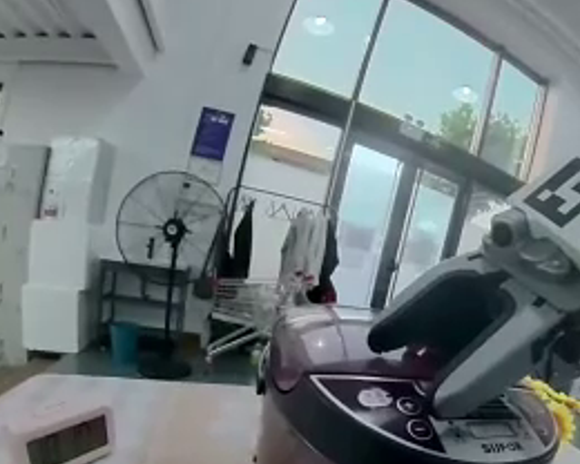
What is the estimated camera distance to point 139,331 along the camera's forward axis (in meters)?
2.756

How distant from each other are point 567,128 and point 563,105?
33.5 cm

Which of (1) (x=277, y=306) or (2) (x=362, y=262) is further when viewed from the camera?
(2) (x=362, y=262)

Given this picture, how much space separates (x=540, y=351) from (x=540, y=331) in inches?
0.58

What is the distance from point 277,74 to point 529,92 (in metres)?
3.575

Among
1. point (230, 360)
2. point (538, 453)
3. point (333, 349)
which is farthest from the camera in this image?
point (230, 360)

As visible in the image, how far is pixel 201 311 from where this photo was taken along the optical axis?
128.33 inches

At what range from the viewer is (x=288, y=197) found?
11.831 ft

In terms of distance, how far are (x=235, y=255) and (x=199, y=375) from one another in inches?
43.67

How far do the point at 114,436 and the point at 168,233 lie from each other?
223.2 centimetres

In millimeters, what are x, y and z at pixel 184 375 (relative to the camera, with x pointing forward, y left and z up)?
(2457, 842, -1012)

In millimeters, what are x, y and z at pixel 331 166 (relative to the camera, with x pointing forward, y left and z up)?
(3769, -416, 705)

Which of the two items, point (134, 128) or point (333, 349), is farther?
point (134, 128)

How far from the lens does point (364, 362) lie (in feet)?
0.734

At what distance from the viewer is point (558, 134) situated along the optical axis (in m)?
3.999

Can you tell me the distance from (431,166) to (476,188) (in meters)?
0.724

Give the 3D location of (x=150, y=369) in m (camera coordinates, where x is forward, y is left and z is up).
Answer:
(2.432, 1.081, -0.933)

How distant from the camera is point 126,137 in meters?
3.189

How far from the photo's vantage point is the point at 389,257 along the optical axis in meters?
3.876

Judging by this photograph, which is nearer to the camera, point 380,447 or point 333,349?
point 380,447

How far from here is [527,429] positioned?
16.3 cm

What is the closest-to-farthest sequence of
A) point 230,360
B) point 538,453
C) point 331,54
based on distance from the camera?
1. point 538,453
2. point 230,360
3. point 331,54

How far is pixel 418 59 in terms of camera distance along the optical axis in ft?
13.115
